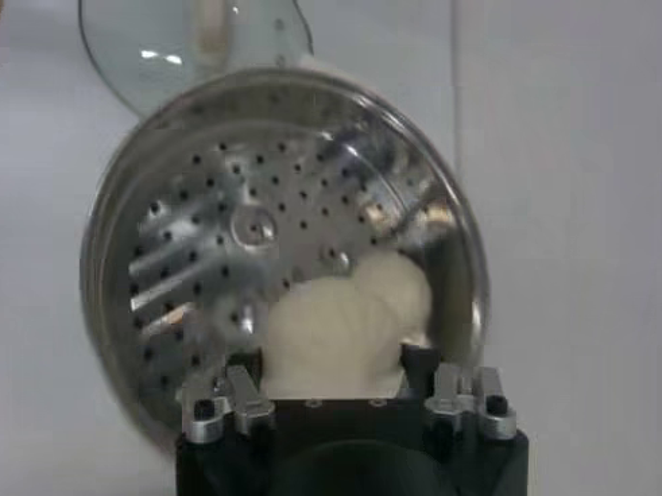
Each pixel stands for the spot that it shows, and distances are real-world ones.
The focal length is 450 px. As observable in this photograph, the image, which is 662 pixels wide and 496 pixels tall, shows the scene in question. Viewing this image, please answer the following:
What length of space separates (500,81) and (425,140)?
33.9 centimetres

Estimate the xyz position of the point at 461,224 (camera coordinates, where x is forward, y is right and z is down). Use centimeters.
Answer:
(37.4, 10.8, -1.9)

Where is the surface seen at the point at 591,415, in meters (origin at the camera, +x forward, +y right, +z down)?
(0.487, 0.283, 0.183)

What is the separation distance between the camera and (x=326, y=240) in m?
0.394

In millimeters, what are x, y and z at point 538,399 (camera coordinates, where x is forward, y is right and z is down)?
(492, 228, 167)

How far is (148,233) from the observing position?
1.087ft

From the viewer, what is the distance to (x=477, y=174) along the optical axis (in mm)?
646

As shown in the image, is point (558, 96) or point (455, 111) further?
point (455, 111)

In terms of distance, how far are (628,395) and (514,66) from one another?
436 mm

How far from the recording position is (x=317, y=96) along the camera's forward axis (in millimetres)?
359

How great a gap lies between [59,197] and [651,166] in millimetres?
668

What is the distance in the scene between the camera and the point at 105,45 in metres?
0.504

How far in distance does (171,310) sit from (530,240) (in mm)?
434

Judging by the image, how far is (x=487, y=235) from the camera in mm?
605

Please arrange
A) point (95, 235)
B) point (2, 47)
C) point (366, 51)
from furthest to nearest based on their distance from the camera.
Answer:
point (366, 51), point (2, 47), point (95, 235)

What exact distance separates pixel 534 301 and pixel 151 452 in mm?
455

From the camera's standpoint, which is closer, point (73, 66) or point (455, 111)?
point (73, 66)

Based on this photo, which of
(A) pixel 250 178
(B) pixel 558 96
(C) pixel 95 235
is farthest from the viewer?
(B) pixel 558 96

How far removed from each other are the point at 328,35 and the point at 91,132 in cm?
35.0

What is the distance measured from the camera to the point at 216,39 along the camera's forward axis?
20.11 inches

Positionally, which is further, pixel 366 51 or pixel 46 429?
pixel 366 51

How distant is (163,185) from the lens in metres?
0.344

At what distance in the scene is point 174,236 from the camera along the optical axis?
0.339 m
